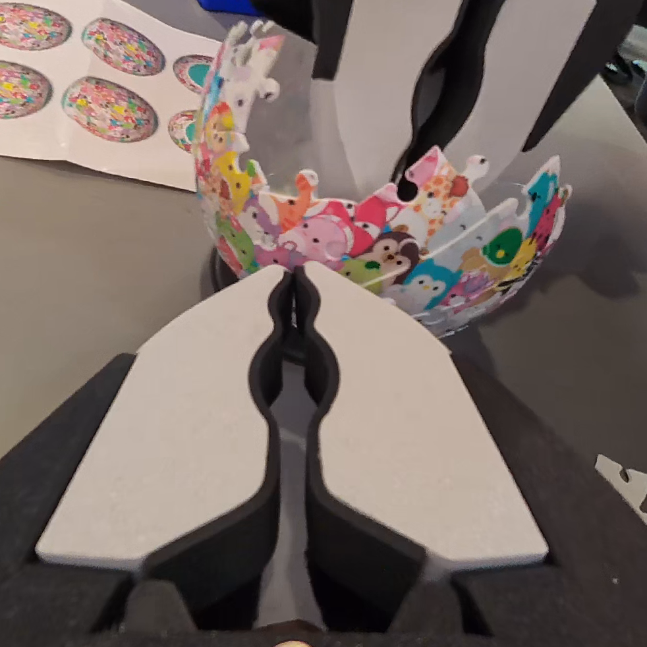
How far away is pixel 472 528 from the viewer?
0.068 metres

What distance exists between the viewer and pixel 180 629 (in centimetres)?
5.6

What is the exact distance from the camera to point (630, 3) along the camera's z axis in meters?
0.139

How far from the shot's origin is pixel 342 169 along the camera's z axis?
13.9 centimetres

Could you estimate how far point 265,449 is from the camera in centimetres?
7.7

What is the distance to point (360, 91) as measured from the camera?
130mm

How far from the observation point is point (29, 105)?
0.778ft

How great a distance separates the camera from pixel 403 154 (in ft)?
0.458

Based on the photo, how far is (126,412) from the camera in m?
0.082
